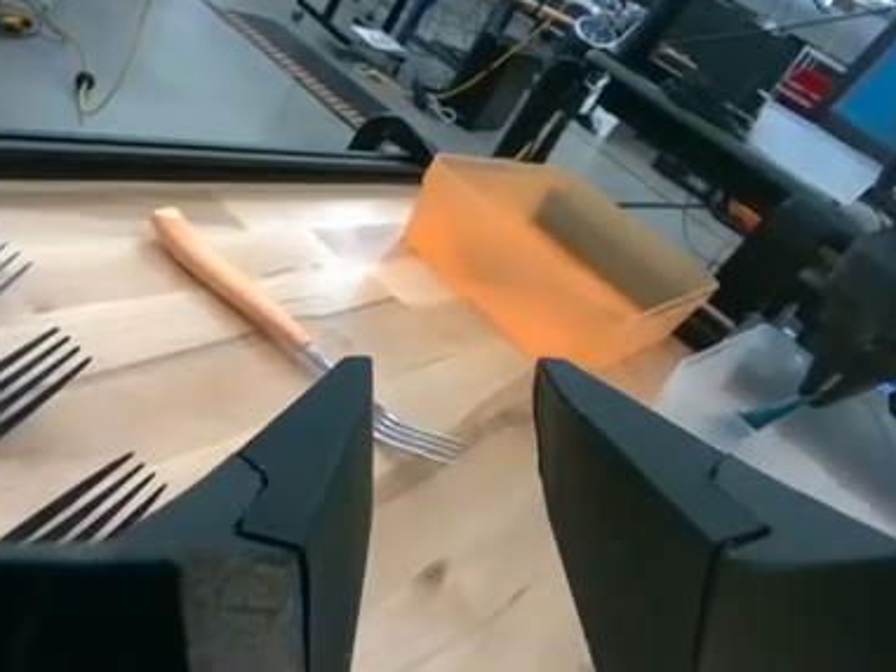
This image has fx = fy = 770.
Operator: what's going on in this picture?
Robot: a dark two-fingered gripper is held over a wooden surface with several forks, an orange open bin and a whitish one, with a cluttered workspace behind.
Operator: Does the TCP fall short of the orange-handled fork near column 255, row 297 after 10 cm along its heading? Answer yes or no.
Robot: yes
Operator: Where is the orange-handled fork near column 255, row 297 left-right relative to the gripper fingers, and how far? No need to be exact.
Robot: My estimate is 8 cm to the left.
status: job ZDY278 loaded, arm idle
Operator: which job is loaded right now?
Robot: job ZDY278
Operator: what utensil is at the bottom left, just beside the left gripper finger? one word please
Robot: fork
